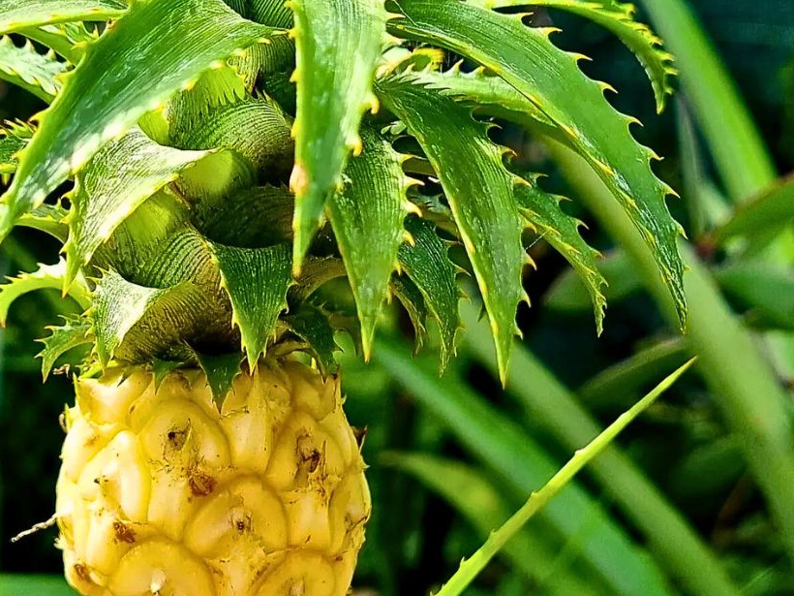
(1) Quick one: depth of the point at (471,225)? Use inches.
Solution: 13.0 inches
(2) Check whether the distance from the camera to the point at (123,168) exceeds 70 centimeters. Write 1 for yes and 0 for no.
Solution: 0
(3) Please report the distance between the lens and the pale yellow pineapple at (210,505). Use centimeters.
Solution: 36.1 centimeters
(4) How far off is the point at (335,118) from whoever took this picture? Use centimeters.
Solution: 29.5 centimeters
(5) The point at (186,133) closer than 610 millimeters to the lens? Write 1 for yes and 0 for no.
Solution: 1
